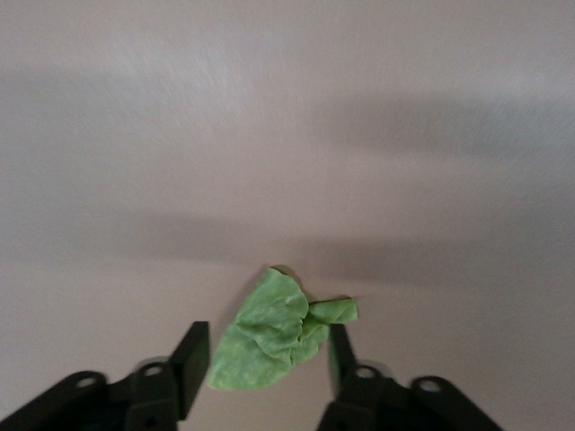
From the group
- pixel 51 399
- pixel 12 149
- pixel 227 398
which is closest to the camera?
pixel 51 399

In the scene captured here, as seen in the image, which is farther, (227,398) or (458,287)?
(227,398)

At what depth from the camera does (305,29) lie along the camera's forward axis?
0.702 feet

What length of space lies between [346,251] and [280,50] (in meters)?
0.144

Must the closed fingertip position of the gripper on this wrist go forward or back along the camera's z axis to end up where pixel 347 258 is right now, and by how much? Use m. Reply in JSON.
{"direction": "forward", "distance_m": 0.095}

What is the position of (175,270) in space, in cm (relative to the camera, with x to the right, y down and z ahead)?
(-9.1, 4.1, 27.6)

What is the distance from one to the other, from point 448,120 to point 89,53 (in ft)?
0.791

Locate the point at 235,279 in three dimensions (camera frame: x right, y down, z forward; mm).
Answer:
(-43, 47, 274)

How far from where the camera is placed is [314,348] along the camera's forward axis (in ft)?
0.900

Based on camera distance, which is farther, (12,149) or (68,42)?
(12,149)

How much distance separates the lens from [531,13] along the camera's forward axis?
201 millimetres

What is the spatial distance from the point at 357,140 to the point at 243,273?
13.0 centimetres

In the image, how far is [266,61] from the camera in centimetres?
22.2

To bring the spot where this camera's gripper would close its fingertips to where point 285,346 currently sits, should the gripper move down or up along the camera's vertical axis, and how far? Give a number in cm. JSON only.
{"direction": "down", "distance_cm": 3.2}

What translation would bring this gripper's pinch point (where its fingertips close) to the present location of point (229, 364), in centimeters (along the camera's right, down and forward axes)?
(-3.9, 5.4, 11.5)

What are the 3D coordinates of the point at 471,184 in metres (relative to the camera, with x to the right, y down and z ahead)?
(0.122, -0.024, 0.234)

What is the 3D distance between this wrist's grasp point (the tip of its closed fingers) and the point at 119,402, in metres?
0.070

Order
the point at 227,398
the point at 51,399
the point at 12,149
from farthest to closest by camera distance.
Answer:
the point at 227,398
the point at 12,149
the point at 51,399

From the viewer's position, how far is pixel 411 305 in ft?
0.873

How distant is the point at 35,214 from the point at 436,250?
12.12 inches

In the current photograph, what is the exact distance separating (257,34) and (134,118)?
10.2 cm

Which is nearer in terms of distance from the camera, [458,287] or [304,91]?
[304,91]

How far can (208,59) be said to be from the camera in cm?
22.5

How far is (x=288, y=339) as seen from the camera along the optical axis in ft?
0.844

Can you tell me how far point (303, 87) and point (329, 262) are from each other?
125 millimetres

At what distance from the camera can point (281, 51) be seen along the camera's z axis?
0.720ft

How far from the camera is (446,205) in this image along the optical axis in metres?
0.240
